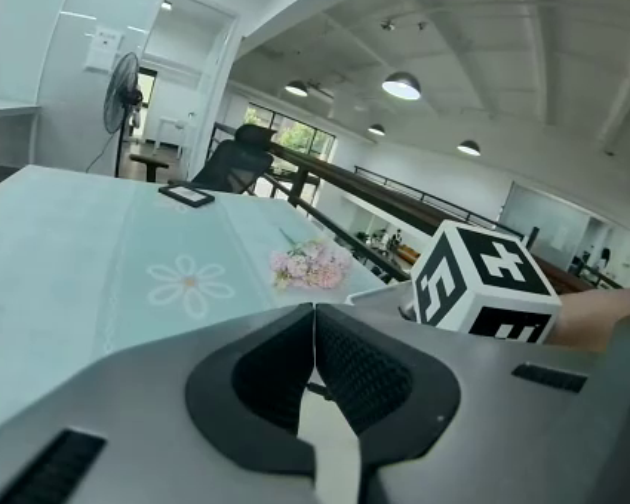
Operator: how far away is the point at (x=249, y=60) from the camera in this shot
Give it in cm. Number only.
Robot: 394
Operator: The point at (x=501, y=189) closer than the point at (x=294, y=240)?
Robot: No.
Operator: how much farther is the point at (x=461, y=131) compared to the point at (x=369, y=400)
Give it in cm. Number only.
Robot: 444
